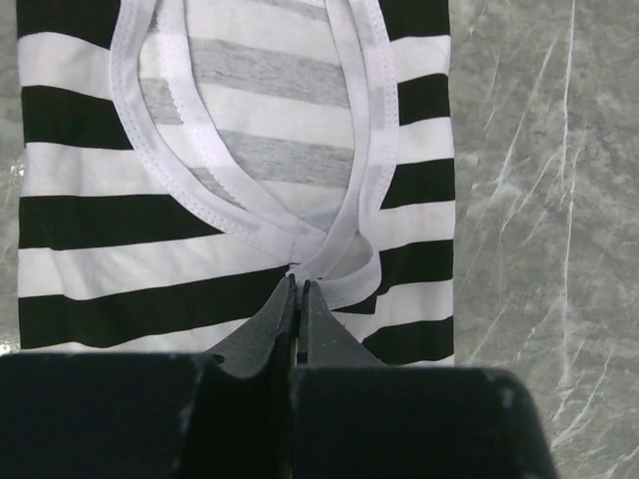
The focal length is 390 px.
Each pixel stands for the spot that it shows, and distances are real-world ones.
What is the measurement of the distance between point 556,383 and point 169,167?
239 millimetres

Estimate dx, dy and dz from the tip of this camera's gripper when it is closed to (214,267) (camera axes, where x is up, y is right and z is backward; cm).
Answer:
(0.7, -3.8, -1.5)

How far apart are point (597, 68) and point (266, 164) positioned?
206 mm

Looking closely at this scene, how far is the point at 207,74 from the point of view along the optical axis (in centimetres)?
16.4

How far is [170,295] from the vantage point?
0.16 m

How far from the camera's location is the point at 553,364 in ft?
0.73

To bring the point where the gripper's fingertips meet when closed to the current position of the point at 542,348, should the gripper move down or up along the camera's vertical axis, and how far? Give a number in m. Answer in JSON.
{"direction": "down", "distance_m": 0.043}

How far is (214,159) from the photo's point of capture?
164 mm

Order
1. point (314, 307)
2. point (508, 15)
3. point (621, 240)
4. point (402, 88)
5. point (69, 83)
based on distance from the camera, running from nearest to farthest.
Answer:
point (314, 307), point (69, 83), point (402, 88), point (508, 15), point (621, 240)

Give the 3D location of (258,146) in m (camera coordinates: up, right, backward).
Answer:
(0.042, -0.026, -0.172)

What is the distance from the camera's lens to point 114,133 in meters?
0.15

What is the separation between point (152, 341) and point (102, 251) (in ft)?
0.13

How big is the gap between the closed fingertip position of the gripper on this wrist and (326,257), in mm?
30

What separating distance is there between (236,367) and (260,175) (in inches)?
4.54

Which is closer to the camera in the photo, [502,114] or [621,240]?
[502,114]

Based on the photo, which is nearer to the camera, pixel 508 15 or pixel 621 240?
pixel 508 15

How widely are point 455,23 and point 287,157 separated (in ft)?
0.39

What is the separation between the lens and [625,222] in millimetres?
235

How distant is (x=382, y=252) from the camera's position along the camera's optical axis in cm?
18.1

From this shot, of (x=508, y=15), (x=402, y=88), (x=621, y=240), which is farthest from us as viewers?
(x=621, y=240)

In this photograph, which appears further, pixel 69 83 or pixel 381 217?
pixel 381 217

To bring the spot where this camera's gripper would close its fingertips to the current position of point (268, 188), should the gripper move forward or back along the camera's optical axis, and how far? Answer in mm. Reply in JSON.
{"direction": "forward", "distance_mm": 24}

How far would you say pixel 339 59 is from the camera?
0.589 feet

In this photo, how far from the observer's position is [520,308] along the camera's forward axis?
0.22 m

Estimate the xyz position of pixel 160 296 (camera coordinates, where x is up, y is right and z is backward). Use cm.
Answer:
(-2.2, -6.4, -15.8)

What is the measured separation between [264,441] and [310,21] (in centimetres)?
17.4

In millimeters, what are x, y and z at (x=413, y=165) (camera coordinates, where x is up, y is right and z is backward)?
(36, 45, -183)
